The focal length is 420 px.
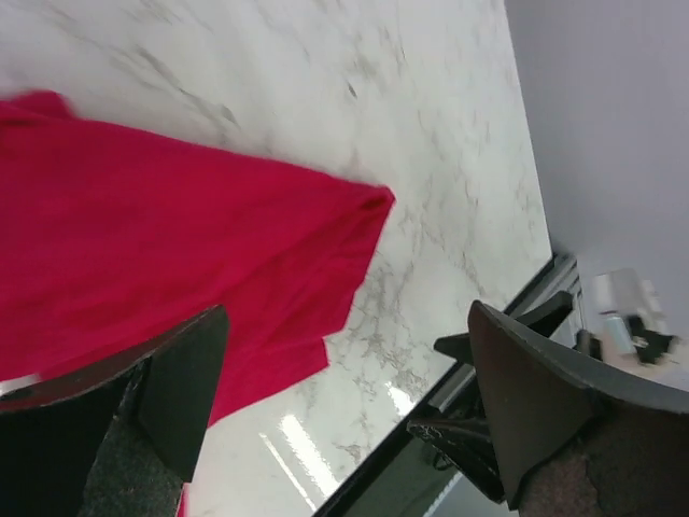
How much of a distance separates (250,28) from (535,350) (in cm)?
32.9

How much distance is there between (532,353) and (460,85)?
1.498 feet

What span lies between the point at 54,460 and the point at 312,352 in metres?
0.344

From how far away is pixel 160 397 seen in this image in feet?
0.315

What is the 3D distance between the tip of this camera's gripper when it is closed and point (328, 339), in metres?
0.275

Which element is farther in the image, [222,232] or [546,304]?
[546,304]

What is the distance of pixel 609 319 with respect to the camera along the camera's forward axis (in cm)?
24.5

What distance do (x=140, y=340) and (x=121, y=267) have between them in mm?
51

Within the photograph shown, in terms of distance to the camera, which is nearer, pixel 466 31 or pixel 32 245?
pixel 32 245

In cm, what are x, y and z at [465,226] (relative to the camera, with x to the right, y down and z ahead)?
(14.3, -4.2, 52.4)

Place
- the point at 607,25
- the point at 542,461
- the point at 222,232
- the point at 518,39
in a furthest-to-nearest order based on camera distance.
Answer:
the point at 518,39, the point at 607,25, the point at 222,232, the point at 542,461

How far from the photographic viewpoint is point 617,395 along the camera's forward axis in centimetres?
7.0

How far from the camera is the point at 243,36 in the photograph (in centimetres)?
32.5

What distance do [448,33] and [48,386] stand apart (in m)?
0.499

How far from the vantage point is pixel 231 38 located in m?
0.320

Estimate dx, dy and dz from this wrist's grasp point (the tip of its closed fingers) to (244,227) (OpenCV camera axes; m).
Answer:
(-0.077, -0.043, 0.167)

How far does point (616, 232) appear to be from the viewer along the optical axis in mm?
645

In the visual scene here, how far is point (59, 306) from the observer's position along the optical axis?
24.6 centimetres

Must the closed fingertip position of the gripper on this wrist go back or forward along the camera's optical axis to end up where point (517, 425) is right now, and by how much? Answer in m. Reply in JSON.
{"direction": "back", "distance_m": 0.044}

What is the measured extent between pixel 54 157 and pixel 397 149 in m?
0.301

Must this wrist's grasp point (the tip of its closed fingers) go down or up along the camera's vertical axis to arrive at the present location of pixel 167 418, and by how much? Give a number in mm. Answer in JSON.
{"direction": "down", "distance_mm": 19}

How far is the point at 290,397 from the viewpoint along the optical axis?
398 millimetres

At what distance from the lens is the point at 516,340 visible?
0.105m

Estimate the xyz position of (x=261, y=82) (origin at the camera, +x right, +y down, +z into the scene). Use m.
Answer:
(-0.072, -0.143, 0.338)

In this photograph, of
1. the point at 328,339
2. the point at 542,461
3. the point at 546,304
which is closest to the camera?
the point at 542,461

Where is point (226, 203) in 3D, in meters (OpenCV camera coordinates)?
(-0.089, -0.041, 0.304)
